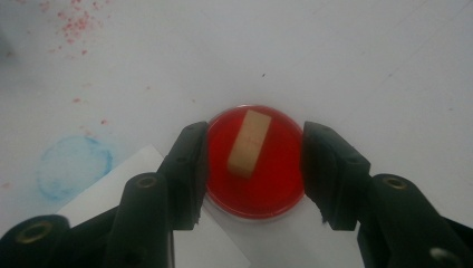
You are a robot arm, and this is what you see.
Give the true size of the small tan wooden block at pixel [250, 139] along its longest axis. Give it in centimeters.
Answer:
~4.0 centimeters.
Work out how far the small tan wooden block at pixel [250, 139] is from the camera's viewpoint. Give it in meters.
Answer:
~0.139 meters.
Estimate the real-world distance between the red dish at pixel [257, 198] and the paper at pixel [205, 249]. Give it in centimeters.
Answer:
~4.5 centimeters.
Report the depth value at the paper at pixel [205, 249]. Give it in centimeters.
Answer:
~14.9 centimeters.
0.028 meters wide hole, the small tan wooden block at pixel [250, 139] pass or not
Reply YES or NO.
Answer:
YES.
